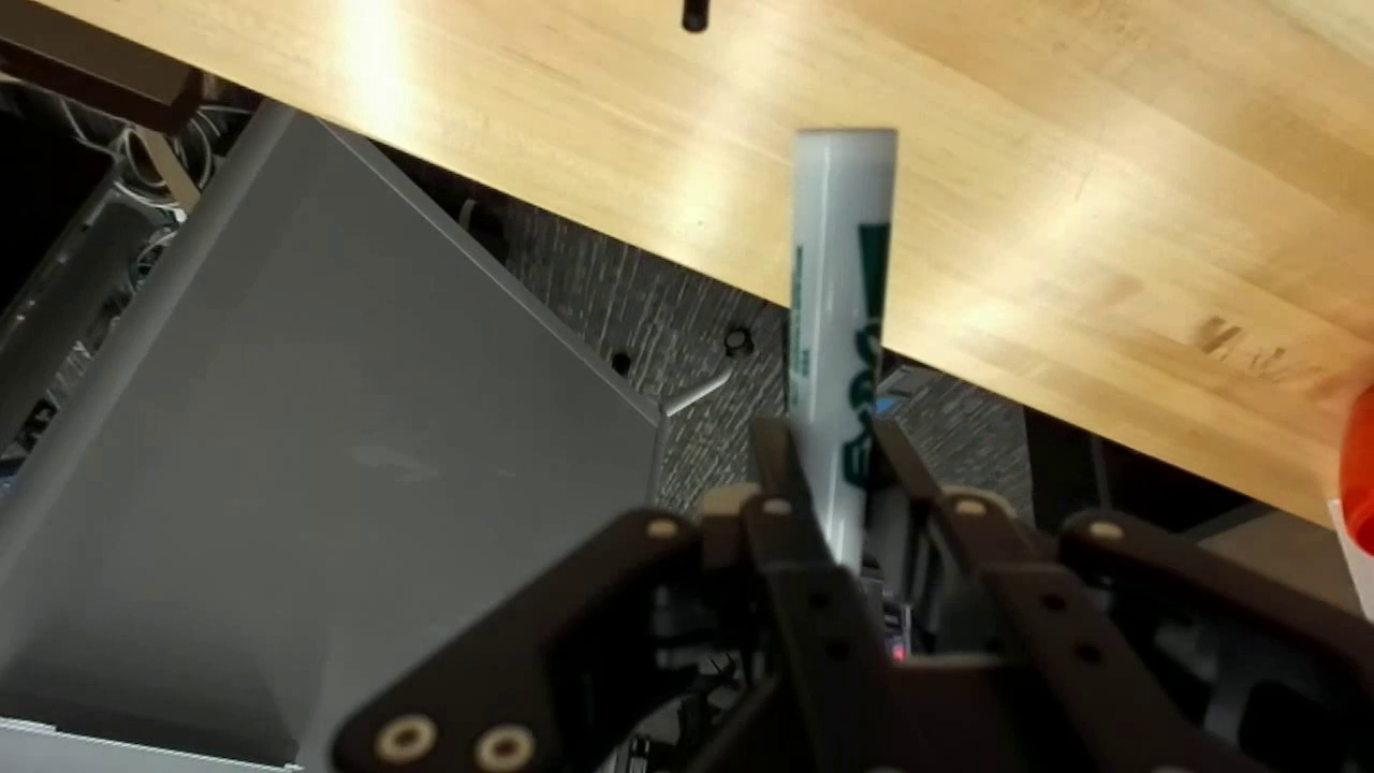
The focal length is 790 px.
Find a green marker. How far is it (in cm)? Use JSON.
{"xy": [841, 259], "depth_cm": 14.2}
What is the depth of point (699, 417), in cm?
228.3
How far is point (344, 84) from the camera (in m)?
0.393
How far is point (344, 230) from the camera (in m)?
1.207
